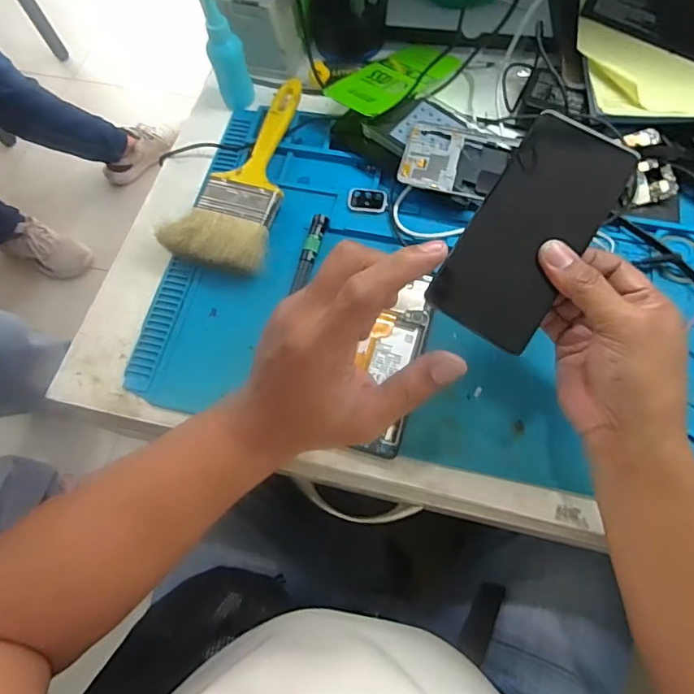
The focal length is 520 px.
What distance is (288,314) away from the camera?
1.007 ft

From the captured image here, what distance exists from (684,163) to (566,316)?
0.796 ft

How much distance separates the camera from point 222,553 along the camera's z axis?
23.58 inches

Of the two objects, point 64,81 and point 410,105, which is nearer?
point 410,105

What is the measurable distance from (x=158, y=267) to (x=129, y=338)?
6.8cm

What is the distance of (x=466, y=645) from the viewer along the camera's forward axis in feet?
1.683

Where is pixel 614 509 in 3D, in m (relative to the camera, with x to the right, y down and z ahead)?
(0.163, 0.096, 0.329)

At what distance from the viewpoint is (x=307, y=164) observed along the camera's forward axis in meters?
0.511

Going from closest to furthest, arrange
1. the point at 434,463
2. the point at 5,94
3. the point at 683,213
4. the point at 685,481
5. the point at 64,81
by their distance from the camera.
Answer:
1. the point at 685,481
2. the point at 434,463
3. the point at 683,213
4. the point at 5,94
5. the point at 64,81

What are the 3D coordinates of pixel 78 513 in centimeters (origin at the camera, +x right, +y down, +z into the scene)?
(-16.5, 9.8, 34.9)

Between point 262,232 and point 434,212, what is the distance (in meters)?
0.159

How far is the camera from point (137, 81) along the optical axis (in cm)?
173.1

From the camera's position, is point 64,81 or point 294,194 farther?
point 64,81

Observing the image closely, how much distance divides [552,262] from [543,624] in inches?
14.22

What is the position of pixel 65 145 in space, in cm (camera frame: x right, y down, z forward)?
(-66.4, -48.5, 120.7)

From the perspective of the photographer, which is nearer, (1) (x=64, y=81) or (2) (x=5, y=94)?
(2) (x=5, y=94)

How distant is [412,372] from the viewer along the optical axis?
0.971ft

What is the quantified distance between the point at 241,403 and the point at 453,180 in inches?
10.66

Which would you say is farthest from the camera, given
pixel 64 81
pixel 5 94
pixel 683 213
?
pixel 64 81

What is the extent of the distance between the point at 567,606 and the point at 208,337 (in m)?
0.407

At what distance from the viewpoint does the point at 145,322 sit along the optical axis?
465 mm

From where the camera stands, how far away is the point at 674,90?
1.505ft

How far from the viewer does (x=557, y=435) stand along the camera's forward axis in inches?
16.15
